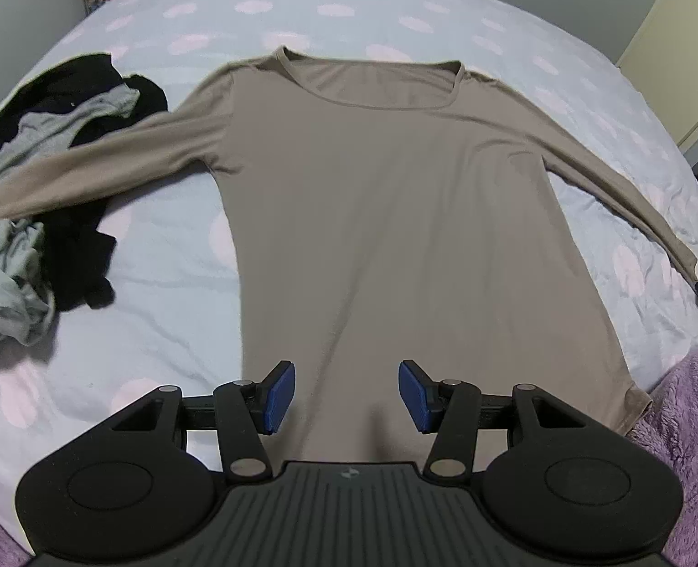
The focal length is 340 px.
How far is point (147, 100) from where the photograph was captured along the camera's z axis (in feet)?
0.945

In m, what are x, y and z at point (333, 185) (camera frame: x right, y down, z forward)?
(-0.013, -0.083, 0.277)

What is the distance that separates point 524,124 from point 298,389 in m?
0.419

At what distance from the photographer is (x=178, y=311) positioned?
221mm

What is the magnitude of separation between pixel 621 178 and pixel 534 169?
220 mm

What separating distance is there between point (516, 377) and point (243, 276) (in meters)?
0.221

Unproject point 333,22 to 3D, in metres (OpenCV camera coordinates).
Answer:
(-0.025, -0.417, 0.418)

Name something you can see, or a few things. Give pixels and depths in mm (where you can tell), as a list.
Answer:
- taupe long-sleeved shirt [392, 210]: 276 mm
- purple fuzzy blanket [679, 420]

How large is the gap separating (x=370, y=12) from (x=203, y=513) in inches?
26.32

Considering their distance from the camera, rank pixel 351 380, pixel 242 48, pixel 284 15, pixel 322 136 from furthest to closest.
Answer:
pixel 284 15 > pixel 242 48 > pixel 322 136 > pixel 351 380

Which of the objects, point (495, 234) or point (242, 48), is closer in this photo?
point (495, 234)

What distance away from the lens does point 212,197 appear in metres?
0.261

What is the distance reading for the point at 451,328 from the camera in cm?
24.1

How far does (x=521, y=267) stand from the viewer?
0.275 m

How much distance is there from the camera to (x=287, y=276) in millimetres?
239

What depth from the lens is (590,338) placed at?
259 millimetres

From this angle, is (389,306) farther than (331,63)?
No

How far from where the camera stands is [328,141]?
297 millimetres
